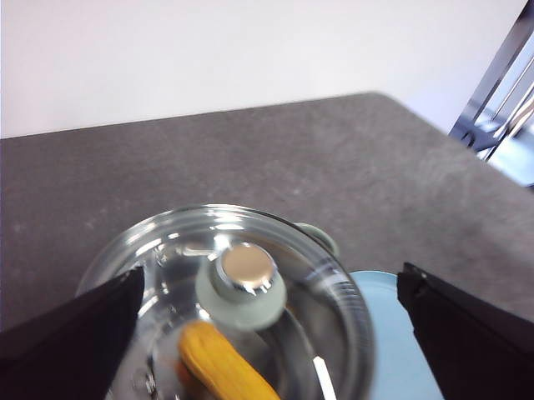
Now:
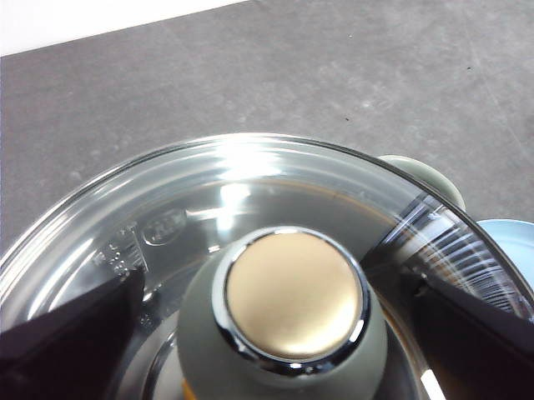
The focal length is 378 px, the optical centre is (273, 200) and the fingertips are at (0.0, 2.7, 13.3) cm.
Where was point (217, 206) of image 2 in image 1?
[204, 245]
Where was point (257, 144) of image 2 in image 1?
[229, 211]
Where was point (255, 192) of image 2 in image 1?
[226, 239]
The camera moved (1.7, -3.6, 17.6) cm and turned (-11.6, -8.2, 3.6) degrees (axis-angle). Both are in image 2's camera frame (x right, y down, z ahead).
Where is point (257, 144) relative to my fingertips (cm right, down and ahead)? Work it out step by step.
In image 1: (229, 211)
Lens distortion: small, but the shift is too small to rely on once the turn is undone
Estimated depth ≈ 22.2 cm
Right of the camera = (x - centre x) × depth / focal length = (257 - 273) × 22.2 / 378 = -0.9 cm
Down from the camera = (y - centre y) × depth / focal length = (144 - 200) × 22.2 / 378 = -3.3 cm
From the fingertips = (right, down, depth) - fingertips = (-0.9, -3.3, 22.2) - (0.0, 2.7, 13.3) = (-0.9, -6.0, 8.9) cm
Between the fingers? no
